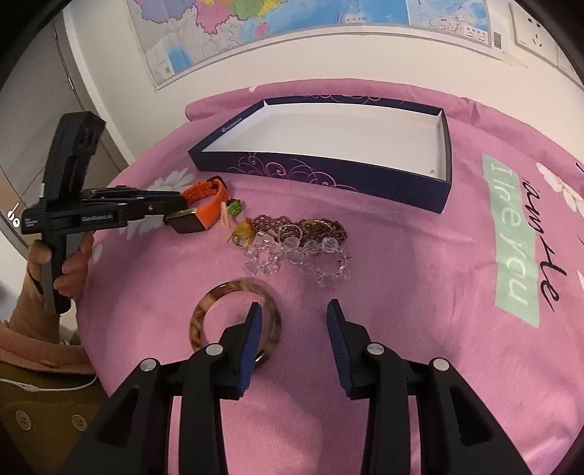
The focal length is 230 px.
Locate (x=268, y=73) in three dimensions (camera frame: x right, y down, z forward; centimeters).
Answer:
(-5.2, -37.9, 36.1)

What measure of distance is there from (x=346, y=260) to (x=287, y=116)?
284 millimetres

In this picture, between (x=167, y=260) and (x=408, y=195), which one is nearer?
(x=408, y=195)

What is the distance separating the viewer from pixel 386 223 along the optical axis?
0.155m

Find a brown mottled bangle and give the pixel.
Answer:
[199,322]

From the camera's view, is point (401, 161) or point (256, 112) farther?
point (256, 112)

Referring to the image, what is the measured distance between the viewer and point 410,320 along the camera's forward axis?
0.111 m

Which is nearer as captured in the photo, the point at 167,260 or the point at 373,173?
the point at 373,173

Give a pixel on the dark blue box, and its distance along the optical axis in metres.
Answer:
[328, 175], 0.180 metres

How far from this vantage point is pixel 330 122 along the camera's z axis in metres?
0.270

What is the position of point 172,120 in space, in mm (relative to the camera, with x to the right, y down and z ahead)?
(-443, -485, 631)

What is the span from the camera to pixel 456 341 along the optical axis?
0.095 m

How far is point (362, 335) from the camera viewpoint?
8.6cm

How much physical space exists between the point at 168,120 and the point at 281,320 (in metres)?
0.876

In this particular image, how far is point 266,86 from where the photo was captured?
0.378m

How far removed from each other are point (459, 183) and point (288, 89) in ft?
1.186

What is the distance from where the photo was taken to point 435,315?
0.108 meters

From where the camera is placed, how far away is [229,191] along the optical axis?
0.727 feet

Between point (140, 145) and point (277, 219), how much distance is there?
48.71 inches
